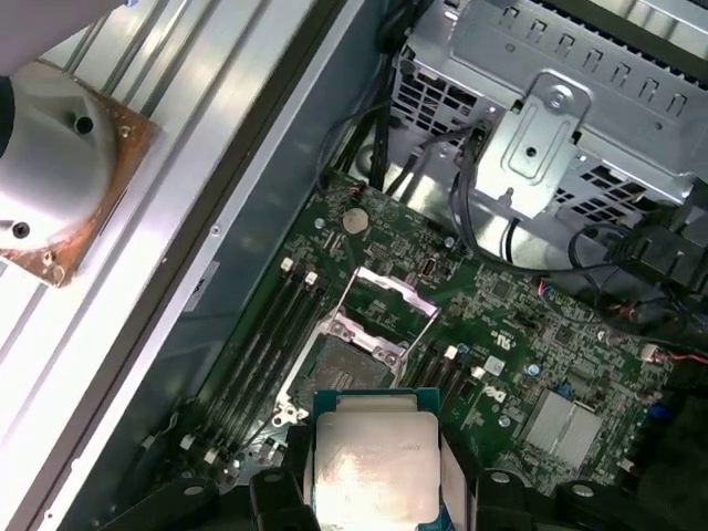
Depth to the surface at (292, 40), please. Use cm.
19.4 centimeters.
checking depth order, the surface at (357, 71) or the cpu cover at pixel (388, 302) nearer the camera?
The surface at (357, 71).
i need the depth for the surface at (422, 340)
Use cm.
33.2 centimeters.
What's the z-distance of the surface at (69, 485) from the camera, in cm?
18.2 centimeters.
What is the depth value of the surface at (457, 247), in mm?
334 millimeters.
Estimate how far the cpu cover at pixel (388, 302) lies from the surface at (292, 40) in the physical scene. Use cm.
19.7 centimeters.
